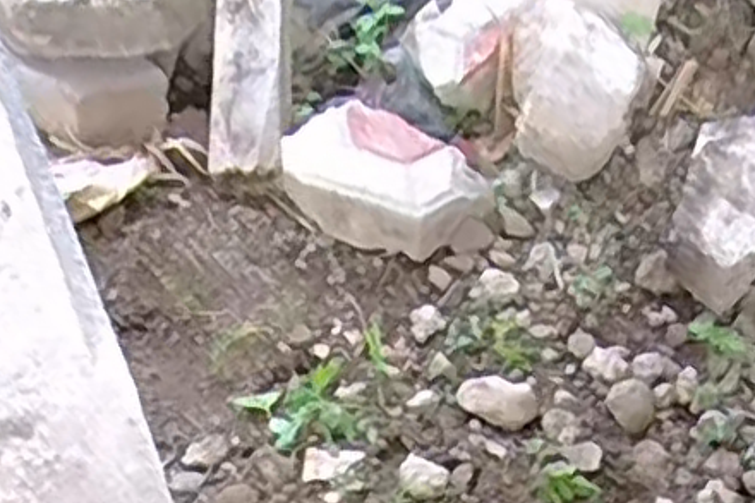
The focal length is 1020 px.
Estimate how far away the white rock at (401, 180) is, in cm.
85.0
